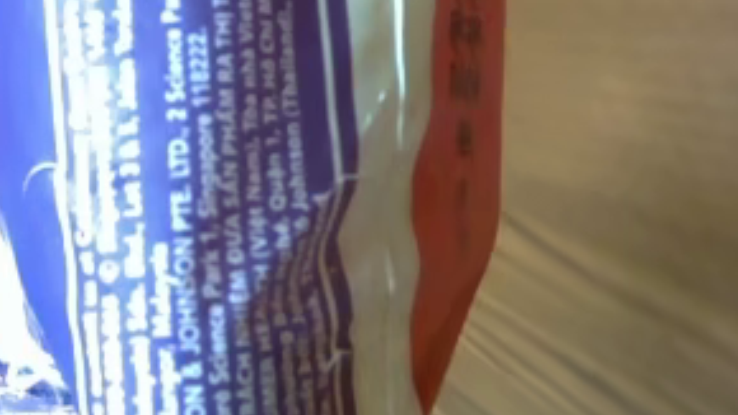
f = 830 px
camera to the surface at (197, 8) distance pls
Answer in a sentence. It's 2.3 in away.
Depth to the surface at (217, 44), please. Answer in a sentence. That's 2.4 in.
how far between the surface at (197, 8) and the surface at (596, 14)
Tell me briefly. Best guess: 10.5 in.
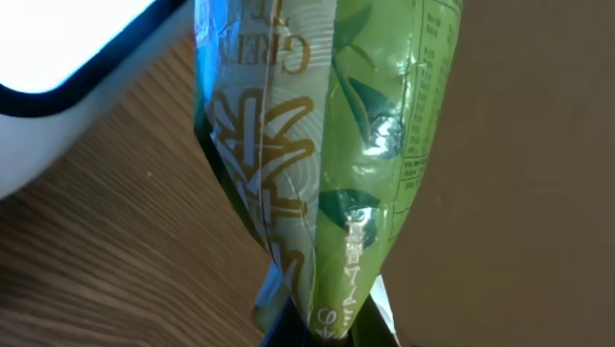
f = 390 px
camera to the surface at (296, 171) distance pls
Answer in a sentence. It's 2.5 in away.
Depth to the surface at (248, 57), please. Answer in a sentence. That's 2.5 in.
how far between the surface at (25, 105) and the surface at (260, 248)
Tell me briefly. Best guess: 8.2 in.
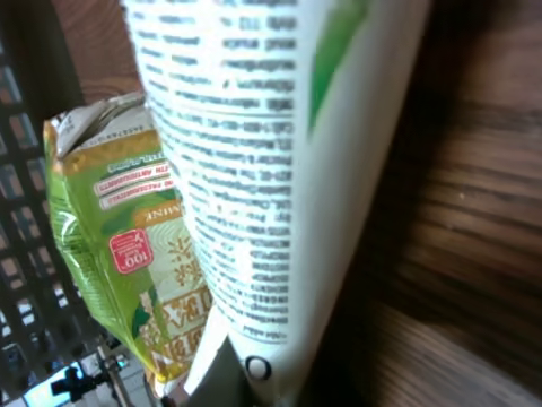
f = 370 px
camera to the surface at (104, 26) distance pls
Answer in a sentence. It's 8.0 in away.
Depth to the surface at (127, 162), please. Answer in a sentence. That's 4.5 in.
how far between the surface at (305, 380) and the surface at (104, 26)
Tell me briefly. Best guess: 8.3 in.
